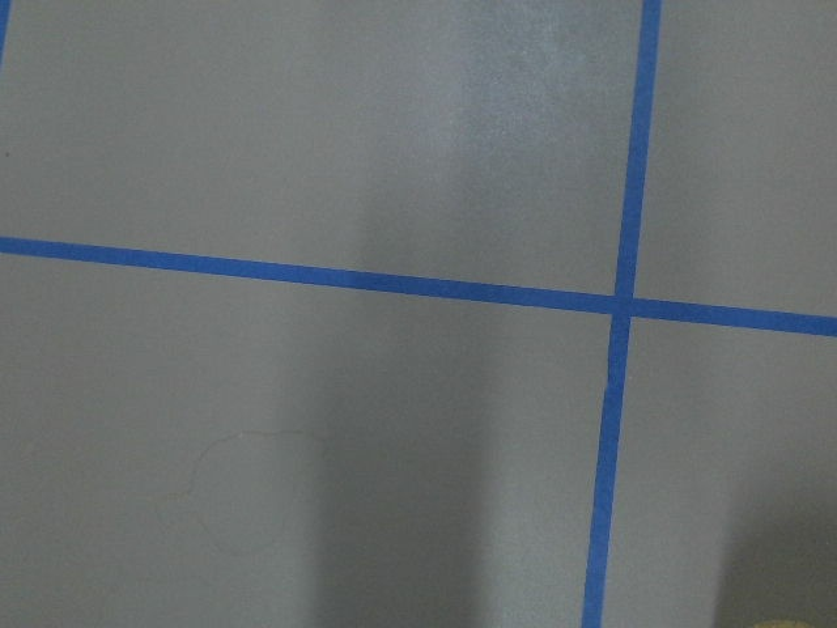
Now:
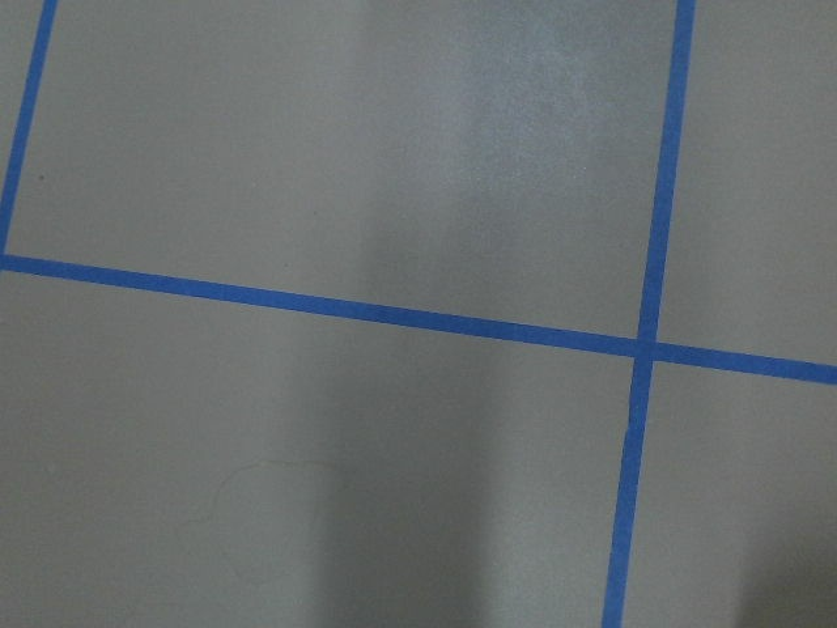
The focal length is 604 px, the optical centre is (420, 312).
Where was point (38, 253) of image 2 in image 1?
[8, 231]
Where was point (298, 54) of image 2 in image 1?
[265, 19]
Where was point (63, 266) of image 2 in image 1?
[33, 243]
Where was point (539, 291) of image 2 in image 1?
[514, 251]
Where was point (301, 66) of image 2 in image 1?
[268, 31]
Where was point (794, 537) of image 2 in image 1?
[777, 489]
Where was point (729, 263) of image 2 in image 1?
[705, 216]
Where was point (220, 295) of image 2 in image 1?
[193, 266]
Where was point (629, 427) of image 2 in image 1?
[609, 385]
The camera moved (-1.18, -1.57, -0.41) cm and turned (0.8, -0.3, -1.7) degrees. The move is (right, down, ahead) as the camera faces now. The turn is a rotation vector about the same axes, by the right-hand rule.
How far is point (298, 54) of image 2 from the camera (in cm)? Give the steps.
Same point in image 1: (265, 19)
Lens distortion: small
With the camera's turn undone = (265, 19) rotated by (-0.8, 0.3, 1.7) degrees = (278, 25)
Parallax in y = 25 - 54 = -29 px
Pixels from centre = 25 - 312 = -287 px
Depth = (focal length · move down - pixels from centre · move ahead) / parallax = (604 · (-1.57) - (-287) · (-0.41)) / (-29) = (-948.28 - 117.67) / (-29) = -1065.95 / (-29) = 36.8 cm
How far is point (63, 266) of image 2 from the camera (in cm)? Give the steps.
Same point in image 1: (33, 243)
Lens distortion: small
With the camera's turn undone = (33, 243) rotated by (-0.8, 0.3, 1.7) degrees = (40, 240)
Parallax in y = 240 - 266 = -26 px
Pixels from centre = 240 - 312 = -72 px
Depth = (focal length · move down - pixels from centre · move ahead) / parallax = (604 · (-1.57) - (-72) · (-0.41)) / (-26) = (-948.28 - 29.52) / (-26) = -977.8 / (-26) = 37.6 cm
